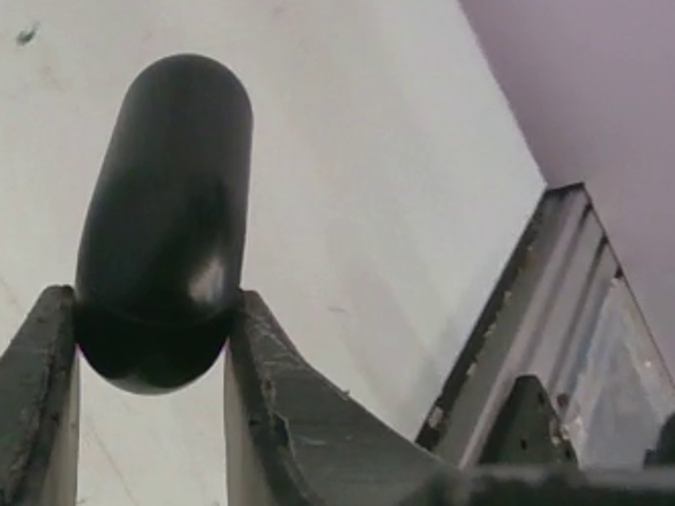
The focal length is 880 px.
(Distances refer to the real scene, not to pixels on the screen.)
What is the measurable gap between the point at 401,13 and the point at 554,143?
0.686ft

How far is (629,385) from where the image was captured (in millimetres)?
678

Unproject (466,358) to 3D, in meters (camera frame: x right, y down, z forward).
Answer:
(0.067, 0.057, 0.501)

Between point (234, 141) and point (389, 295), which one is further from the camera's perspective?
point (389, 295)

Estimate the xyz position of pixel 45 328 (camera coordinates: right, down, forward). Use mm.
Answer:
(-40, 11, 117)

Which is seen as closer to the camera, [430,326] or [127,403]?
[127,403]

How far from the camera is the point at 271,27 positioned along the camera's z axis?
0.419 meters

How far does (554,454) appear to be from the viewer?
53.3 centimetres

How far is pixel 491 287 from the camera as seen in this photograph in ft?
1.789

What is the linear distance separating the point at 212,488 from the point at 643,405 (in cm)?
45.7

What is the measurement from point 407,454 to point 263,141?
31.8 cm

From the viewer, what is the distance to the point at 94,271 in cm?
11.7

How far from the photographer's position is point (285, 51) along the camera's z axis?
0.423 meters

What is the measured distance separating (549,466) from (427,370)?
4.23 inches

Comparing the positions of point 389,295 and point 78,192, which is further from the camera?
point 389,295

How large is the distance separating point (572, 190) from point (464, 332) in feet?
0.786

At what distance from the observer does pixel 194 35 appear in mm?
369

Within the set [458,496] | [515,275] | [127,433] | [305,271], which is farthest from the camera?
[515,275]

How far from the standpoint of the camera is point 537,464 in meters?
0.513

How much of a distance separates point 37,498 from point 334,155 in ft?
1.235

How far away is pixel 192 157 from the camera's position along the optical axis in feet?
0.438

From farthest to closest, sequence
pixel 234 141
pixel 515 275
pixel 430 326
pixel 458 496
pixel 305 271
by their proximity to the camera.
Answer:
1. pixel 515 275
2. pixel 430 326
3. pixel 305 271
4. pixel 234 141
5. pixel 458 496

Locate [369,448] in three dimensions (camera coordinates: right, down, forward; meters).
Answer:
(0.002, 0.018, 0.085)
